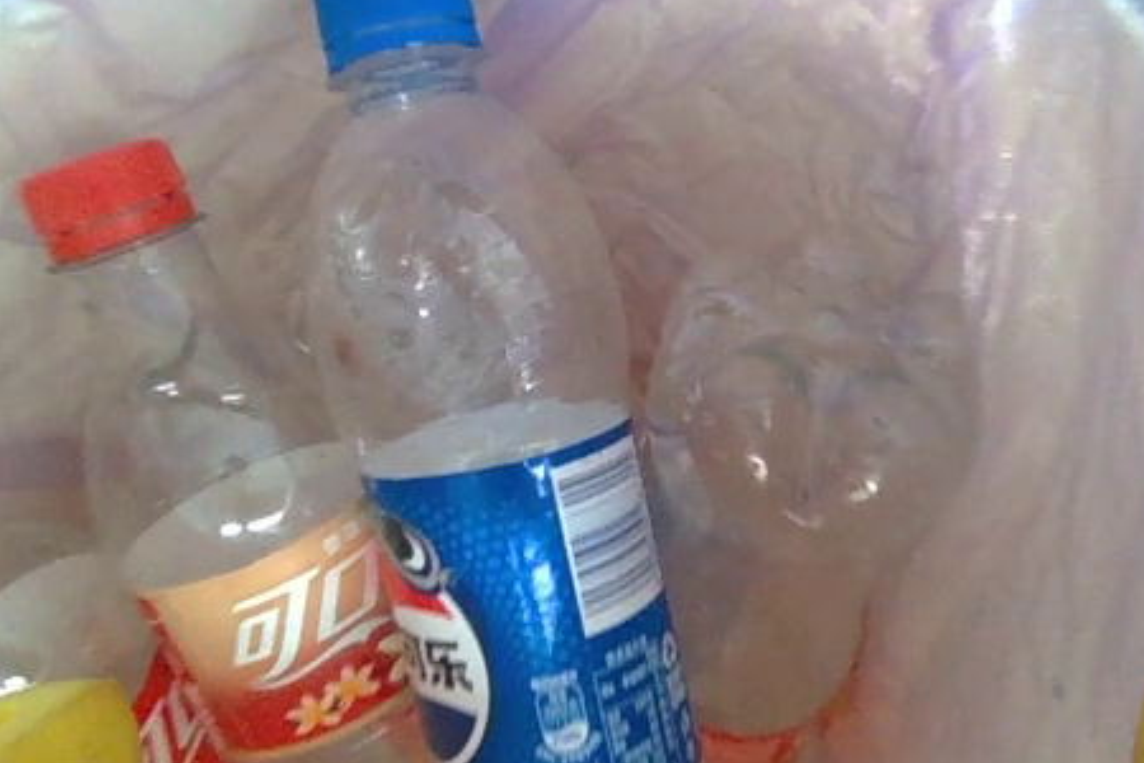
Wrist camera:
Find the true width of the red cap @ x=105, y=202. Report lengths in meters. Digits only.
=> 0.019
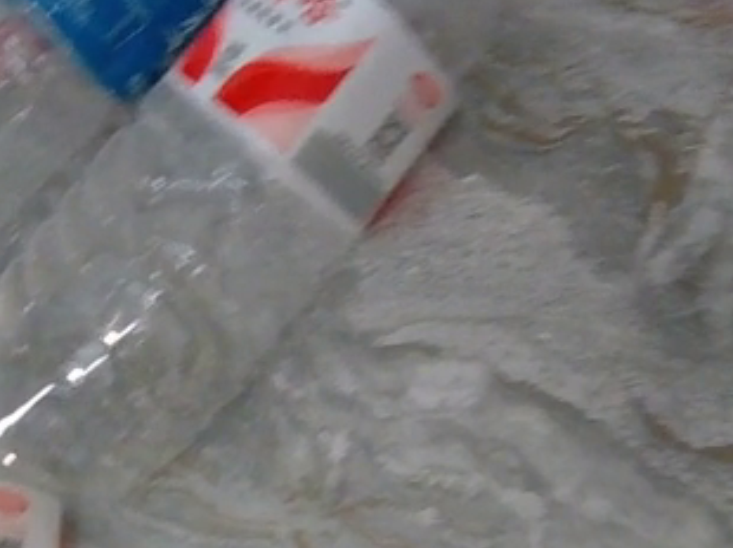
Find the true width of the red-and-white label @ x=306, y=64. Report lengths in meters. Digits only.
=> 0.063
